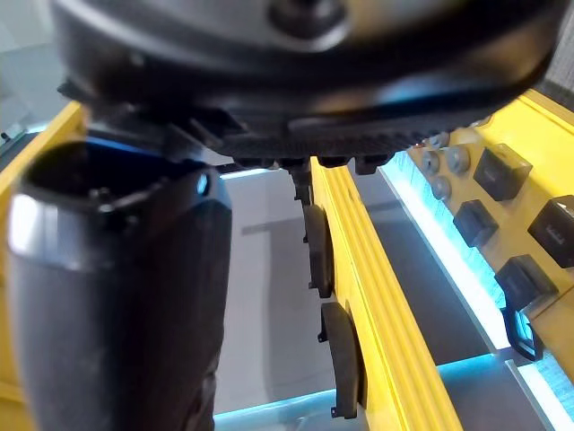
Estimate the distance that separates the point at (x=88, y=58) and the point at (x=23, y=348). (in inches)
2.0 inches
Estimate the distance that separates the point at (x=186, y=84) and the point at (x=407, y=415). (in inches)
10.9 inches
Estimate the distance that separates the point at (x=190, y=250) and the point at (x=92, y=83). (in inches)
1.4 inches
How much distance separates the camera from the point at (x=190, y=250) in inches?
2.4 inches
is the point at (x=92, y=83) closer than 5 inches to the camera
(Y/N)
Y
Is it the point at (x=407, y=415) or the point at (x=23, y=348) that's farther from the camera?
The point at (x=407, y=415)
